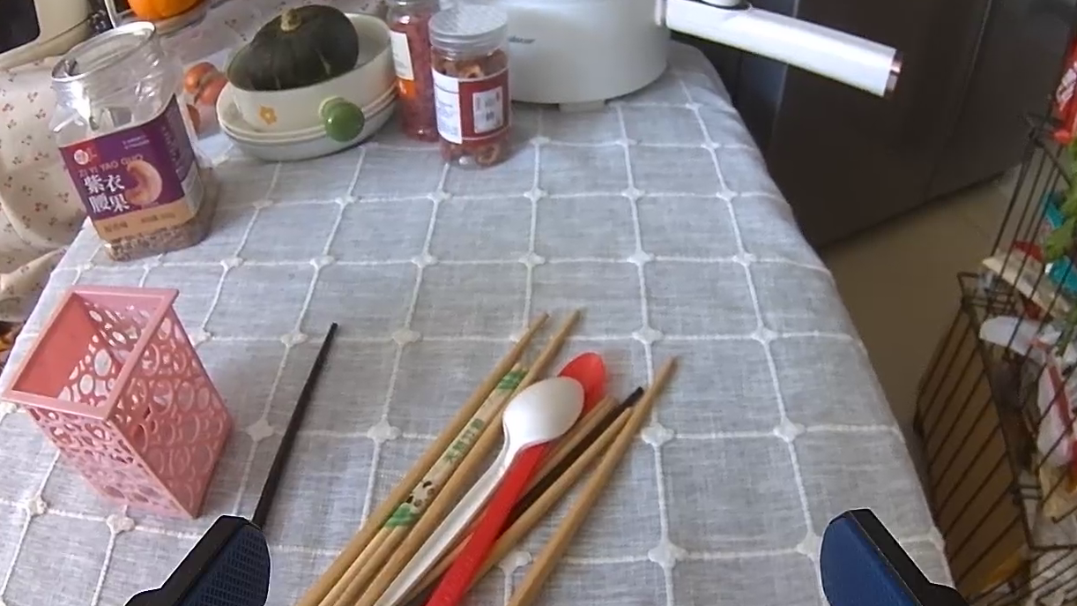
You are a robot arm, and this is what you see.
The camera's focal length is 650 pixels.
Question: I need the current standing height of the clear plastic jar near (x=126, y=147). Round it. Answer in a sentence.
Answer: Its top is 6 inches up.

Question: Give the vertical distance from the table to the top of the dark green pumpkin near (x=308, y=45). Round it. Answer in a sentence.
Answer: Its top is 5 inches up.

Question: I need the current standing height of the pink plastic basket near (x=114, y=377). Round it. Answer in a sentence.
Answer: Its top is 4 inches up.

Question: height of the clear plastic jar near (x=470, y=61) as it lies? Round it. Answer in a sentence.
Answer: It's 5 inches tall.

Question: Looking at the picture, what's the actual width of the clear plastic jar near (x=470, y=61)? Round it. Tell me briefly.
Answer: About 2 inches across.

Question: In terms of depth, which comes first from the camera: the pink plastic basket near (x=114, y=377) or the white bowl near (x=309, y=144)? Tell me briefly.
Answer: The pink plastic basket, I think.

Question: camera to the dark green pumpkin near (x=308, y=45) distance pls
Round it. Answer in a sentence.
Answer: The depth is 19 inches.

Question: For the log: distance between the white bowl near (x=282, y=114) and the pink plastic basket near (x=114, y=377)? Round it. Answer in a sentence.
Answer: It's about 11 inches.

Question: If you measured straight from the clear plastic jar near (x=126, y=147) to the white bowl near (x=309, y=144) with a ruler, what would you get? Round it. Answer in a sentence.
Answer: They're about 6 inches apart.

